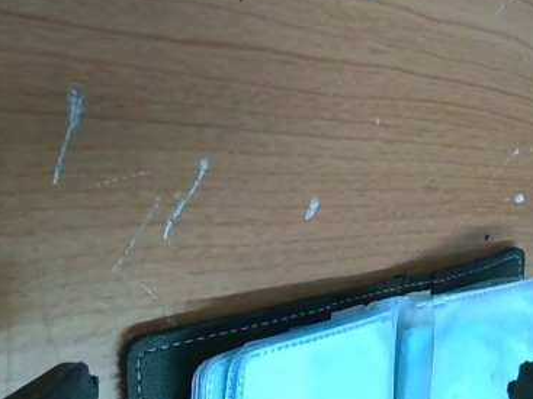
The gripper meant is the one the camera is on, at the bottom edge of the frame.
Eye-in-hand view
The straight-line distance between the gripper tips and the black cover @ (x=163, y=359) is 0.044 metres.
